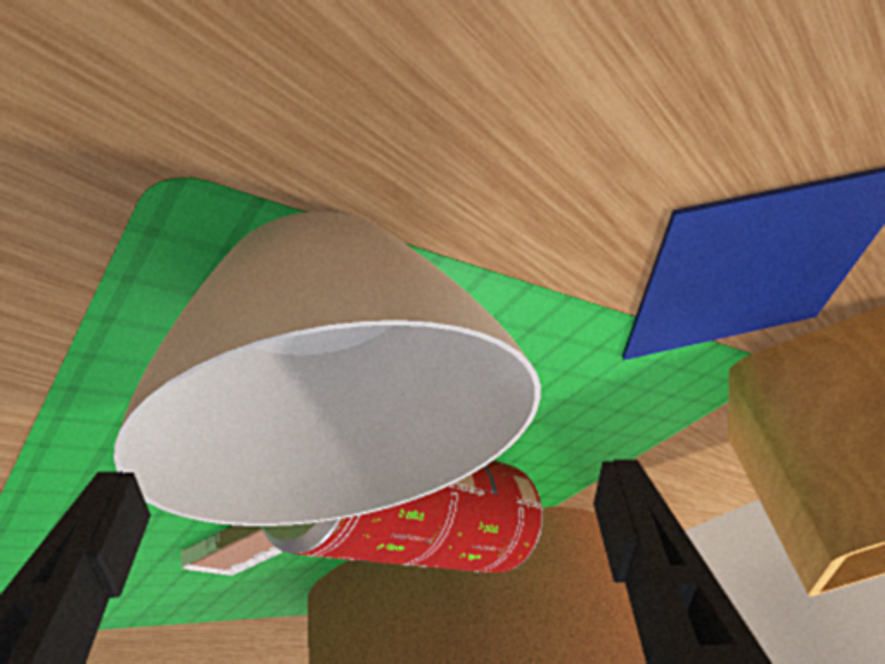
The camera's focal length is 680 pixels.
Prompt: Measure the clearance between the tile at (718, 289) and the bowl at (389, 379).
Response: 0.076 m

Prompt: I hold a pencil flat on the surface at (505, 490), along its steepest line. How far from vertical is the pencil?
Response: 3°

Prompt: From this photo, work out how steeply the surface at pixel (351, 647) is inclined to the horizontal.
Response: 86°

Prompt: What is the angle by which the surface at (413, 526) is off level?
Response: 38°

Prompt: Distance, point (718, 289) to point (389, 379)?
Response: 0.131 m

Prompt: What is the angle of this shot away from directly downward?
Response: 57°

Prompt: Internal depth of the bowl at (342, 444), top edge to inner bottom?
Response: 0.047 m

